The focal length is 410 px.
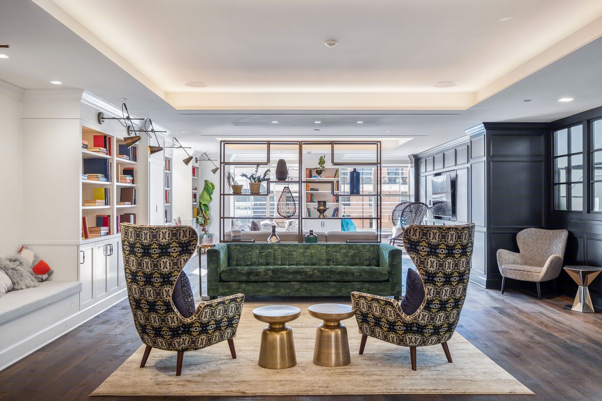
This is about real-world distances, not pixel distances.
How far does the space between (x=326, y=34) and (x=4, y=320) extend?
3.41 m

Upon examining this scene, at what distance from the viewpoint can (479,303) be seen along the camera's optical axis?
514 centimetres

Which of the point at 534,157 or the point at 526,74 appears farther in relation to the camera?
the point at 534,157

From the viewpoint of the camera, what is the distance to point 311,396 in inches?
104

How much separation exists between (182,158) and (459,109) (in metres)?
6.27

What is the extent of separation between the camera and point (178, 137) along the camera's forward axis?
24.4 ft

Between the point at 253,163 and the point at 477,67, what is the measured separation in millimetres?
2868

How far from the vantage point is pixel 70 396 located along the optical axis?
2643mm

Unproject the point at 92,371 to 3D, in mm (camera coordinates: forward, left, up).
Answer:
(3061, 1572, -1287)

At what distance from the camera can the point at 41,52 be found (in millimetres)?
3154

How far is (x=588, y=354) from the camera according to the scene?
342 centimetres

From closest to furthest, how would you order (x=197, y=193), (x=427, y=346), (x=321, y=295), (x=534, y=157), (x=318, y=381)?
(x=318, y=381)
(x=427, y=346)
(x=321, y=295)
(x=534, y=157)
(x=197, y=193)

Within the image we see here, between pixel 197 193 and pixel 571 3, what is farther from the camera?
pixel 197 193

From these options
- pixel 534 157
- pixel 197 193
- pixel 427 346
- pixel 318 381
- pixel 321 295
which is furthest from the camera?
pixel 197 193

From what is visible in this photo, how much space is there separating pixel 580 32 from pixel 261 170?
7.19 meters

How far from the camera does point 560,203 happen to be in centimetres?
585

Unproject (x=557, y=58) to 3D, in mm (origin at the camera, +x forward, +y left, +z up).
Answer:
(3412, -2153, 1195)

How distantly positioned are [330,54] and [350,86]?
3.96 feet

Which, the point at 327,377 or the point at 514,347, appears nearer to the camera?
the point at 327,377

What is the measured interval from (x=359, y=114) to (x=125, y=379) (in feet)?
13.1

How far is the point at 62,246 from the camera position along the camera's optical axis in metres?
4.31

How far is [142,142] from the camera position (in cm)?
618

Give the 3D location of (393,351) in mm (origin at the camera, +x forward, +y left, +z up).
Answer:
(3404, -775, -1269)
